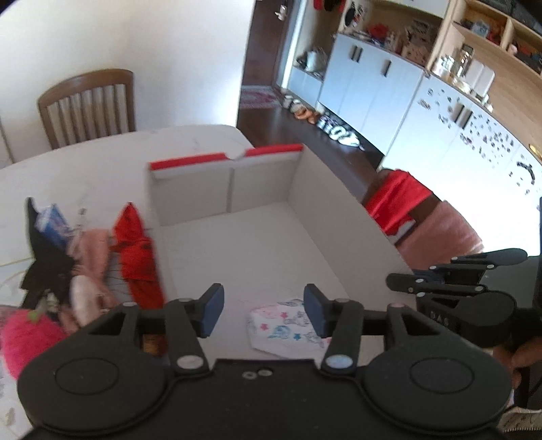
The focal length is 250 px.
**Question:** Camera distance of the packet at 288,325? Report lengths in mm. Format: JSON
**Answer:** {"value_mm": 273}

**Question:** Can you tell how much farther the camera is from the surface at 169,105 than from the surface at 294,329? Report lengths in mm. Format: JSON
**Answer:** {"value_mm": 784}

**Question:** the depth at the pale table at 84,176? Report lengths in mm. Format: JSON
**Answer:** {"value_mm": 369}

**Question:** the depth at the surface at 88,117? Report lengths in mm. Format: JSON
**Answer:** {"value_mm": 822}

